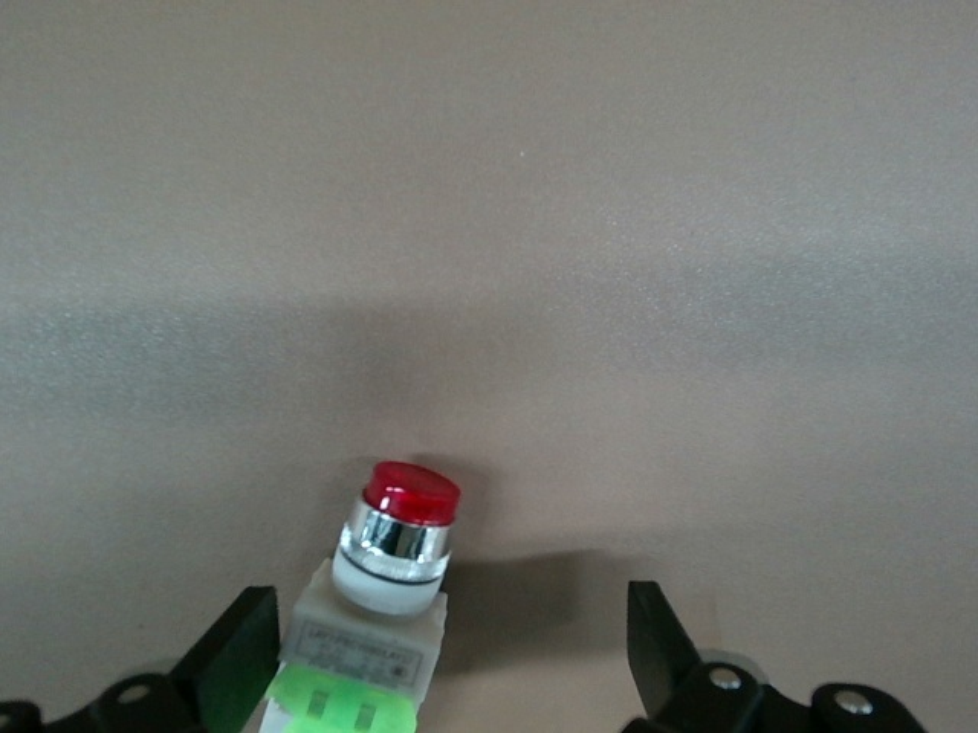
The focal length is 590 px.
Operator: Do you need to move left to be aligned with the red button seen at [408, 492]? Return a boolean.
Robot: true
